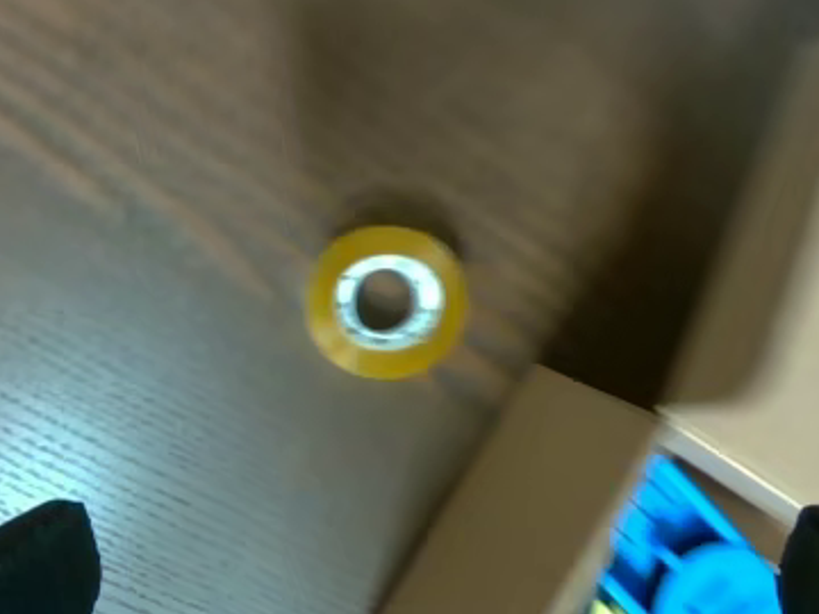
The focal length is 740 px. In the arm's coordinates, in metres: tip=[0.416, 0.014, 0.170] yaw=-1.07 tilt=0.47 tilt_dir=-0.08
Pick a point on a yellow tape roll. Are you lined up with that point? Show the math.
Yellow tape roll: pixel (394, 351)
Spot straight below the gripper: (297, 343)
Gap right in the image ~ 0.034 m
Gap up in the image ~ -0.003 m
Image right, in the arm's axes = (cos(yaw), sin(yaw)) = (cos(-1.07), sin(-1.07)) = (0.480, -0.877)
Image up, in the arm's axes = (-sin(yaw), cos(yaw)) = (0.877, 0.480)
Move = gap right * image right + gap up * image up = 0.034 * (0.480, -0.877) + (-0.003) * (0.877, 0.480) = (0.014, -0.031) m
New position = tip + move = (0.416, 0.014) + (0.014, -0.031) = (0.430, -0.017) m
Distance to move = sqrt(0.014**2 + (-0.031)**2) = 0.034 m
Lined up (within 0.02 m)? 0.034 >= 0.02, so no
